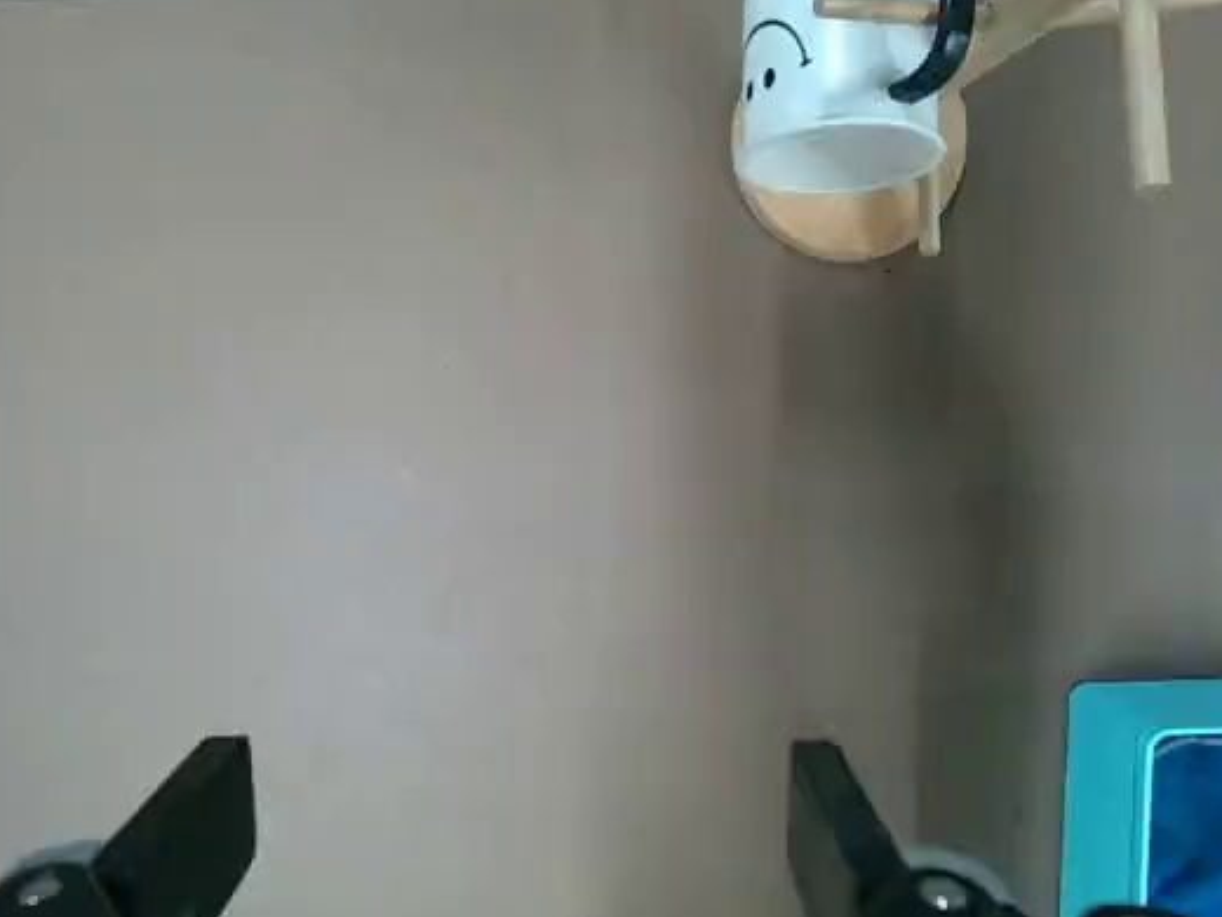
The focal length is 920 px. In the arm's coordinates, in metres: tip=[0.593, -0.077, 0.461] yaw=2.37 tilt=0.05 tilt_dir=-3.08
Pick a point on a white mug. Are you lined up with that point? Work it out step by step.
White mug: pixel (833, 76)
Going straight down, the gripper lands at: (551, 472)
Gap right in the image: about 0.121 m
Gap up in the image: about 0.189 m
Image right, in the arm's axes = (cos(yaw), sin(yaw)) = (cos(2.37), sin(2.37)) = (-0.717, 0.697)
Image up, in the arm's axes = (-sin(yaw), cos(yaw)) = (-0.697, -0.717)
Move = gap right * image right + gap up * image up = 0.121 * (-0.717, 0.697) + 0.189 * (-0.697, -0.717) = (-0.218, -0.051) m
Target = tip + move = (0.593, -0.077) + (-0.218, -0.051) = (0.375, -0.128) m
Distance to move = sqrt((-0.218)^2 + (-0.051)^2) = 0.224 m
Lined up (within 0.02 m)? 0.224 >= 0.02, so no
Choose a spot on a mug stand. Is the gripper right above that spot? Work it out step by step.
Mug stand: pixel (1042, 12)
Going straight down, the gripper lands at: (551, 472)
Gap right in the image: about 0.187 m
Gap up in the image: about 0.198 m
Image right, in the arm's axes = (cos(yaw), sin(yaw)) = (cos(2.37), sin(2.37)) = (-0.717, 0.697)
Image up, in the arm's axes = (-sin(yaw), cos(yaw)) = (-0.697, -0.717)
Move = gap right * image right + gap up * image up = 0.187 * (-0.717, 0.697) + 0.198 * (-0.697, -0.717) = (-0.272, -0.012) m
Target = tip + move = (0.593, -0.077) + (-0.272, -0.012) = (0.321, -0.089) m
Distance to move = sqrt((-0.272)^2 + (-0.012)^2) = 0.272 m
Lined up (within 0.02 m)? 0.272 >= 0.02, so no
